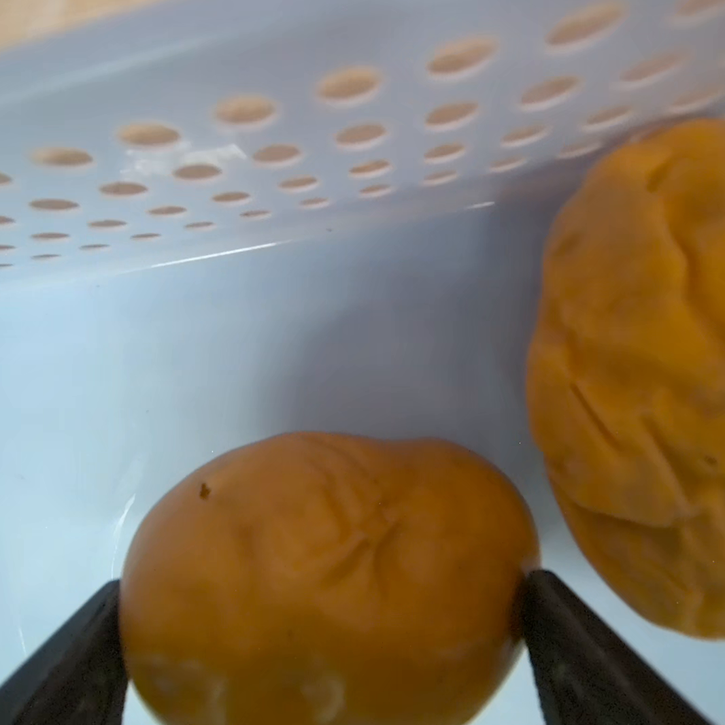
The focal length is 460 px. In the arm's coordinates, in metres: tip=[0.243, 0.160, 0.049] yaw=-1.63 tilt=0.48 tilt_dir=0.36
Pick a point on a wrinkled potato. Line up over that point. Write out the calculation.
Wrinkled potato: at (711, 389)
Where the gripper would land: (334, 604)
Offset right in the image ≈ 0.061 m
Offset up in the image ≈ 0.045 m
Image right, in the arm's axes = (cos(yaw), sin(yaw)) = (cos(-1.63), sin(-1.63)) = (-0.059, -0.998)
Image up, in the arm's axes = (-sin(yaw), cos(yaw)) = (0.998, -0.059)
Move = offset right * image right + offset up * image up = 0.061 * (-0.059, -0.998) + 0.045 * (0.998, -0.059) = (0.041, -0.064) m
Goal = tip + move = (0.243, 0.160) + (0.041, -0.064) = (0.284, 0.096) m
Distance to move = sqrt(0.041^2 + (-0.064)^2) = 0.076 m
Already lined up (within 0.02 m)? 0.076 >= 0.02, so no
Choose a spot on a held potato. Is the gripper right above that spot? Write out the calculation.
Held potato: at (324, 559)
Where the gripper would land: (334, 604)
Offset right in the image ≈ 0.002 m
Offset up in the image ≈ 0.018 m
Image right, in the arm's axes = (cos(yaw), sin(yaw)) = (cos(-1.63), sin(-1.63)) = (-0.059, -0.998)
Image up, in the arm's axes = (-sin(yaw), cos(yaw)) = (0.998, -0.059)
Move = offset right * image right + offset up * image up = 0.002 * (-0.059, -0.998) + 0.018 * (0.998, -0.059) = (0.018, -0.003) m
Goal = tip + move = (0.243, 0.160) + (0.018, -0.003) = (0.261, 0.157) m
Distance to move = sqrt(0.018^2 + (-0.003)^2) = 0.018 m
Lined up (within 0.02 m)? 0.018 < 0.02, so yes
